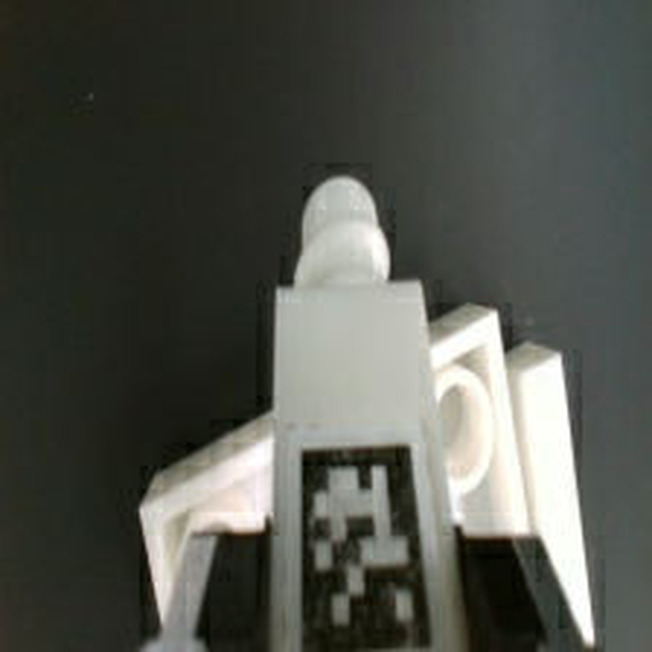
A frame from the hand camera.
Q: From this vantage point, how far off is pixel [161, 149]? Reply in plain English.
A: The photo places pixel [161, 149] at a depth of 21.9 centimeters.
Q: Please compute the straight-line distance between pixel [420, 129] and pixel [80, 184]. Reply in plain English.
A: distance from pixel [420, 129] to pixel [80, 184] is roughly 16.5 centimeters
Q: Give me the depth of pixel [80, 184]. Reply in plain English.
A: Pixel [80, 184] is at a depth of 21.5 centimeters.
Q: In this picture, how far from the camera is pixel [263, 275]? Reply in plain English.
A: The range from the camera to pixel [263, 275] is 22.7 centimeters.
